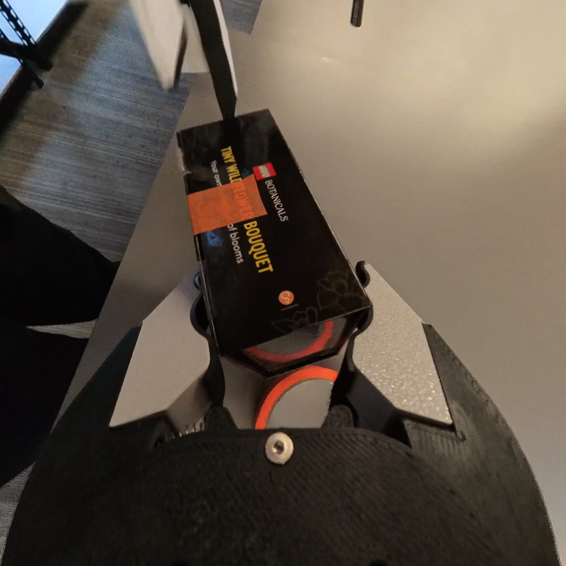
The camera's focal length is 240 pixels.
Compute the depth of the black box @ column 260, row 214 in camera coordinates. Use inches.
Approximately 4.0 inches.

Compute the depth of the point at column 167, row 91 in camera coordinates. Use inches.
Approximately 47.4 inches.

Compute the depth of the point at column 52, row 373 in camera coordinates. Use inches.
Approximately 13.6 inches.

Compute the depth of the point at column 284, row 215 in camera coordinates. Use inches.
Approximately 4.0 inches.

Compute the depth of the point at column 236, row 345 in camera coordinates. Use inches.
Approximately 3.2 inches.

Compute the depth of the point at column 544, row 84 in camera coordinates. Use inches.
Approximately 17.7 inches.

